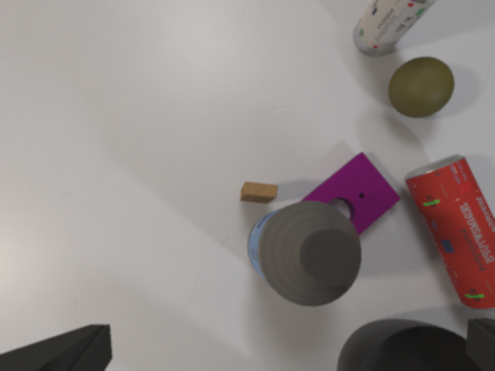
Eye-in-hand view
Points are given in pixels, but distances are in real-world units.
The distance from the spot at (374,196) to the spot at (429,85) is 10.9 centimeters.
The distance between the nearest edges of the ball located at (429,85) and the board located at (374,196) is 5.3 centimeters.
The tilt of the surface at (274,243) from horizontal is 53°.
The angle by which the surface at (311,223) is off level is 53°.
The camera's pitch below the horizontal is 81°.
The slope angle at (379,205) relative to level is 0°.
